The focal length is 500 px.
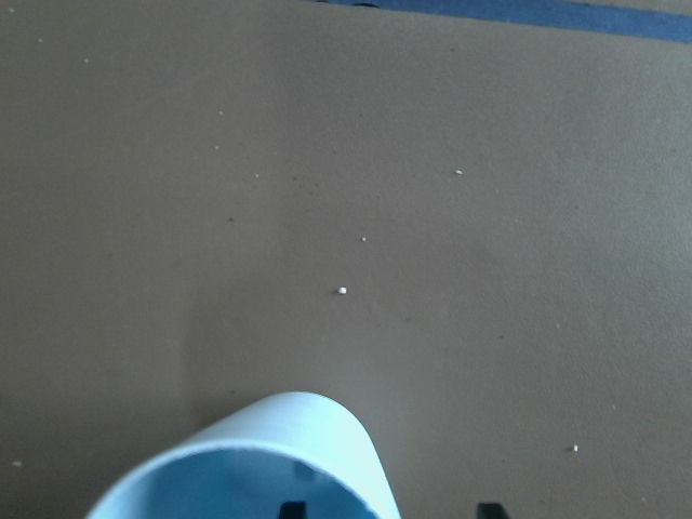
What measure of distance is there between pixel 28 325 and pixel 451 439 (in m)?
0.163

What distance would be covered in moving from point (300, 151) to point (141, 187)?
0.061m

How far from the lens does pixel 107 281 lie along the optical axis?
0.614ft

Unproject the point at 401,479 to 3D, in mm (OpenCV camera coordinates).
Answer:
(20, 80, 181)

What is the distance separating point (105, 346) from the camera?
18.7 centimetres

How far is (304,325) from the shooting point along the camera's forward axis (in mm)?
184

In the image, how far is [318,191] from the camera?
0.604 ft

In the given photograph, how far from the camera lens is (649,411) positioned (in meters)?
0.177

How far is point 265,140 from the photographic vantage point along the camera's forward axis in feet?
0.607

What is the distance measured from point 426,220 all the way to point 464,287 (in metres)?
0.028

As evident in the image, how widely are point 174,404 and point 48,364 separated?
0.166 feet

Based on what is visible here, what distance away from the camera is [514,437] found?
17.9 cm

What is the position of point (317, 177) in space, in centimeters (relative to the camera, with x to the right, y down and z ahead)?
(-1.1, -2.9, 18.4)

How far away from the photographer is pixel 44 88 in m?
0.189

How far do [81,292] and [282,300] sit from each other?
0.249 feet

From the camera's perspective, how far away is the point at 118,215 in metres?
0.187

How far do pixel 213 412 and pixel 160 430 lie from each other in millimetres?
21

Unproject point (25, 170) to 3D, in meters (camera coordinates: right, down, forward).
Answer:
(-0.122, -0.033, 0.189)
